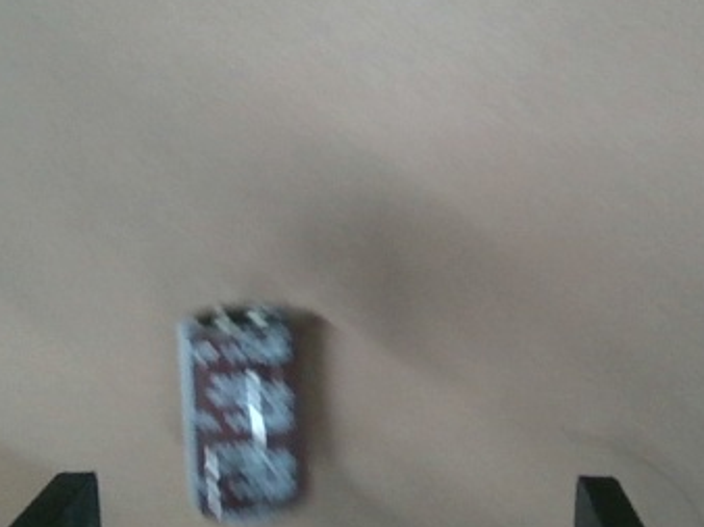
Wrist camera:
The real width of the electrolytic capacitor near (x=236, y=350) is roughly 28 mm.
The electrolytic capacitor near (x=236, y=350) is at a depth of 186 mm.
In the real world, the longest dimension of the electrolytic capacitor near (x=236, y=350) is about 51 mm.
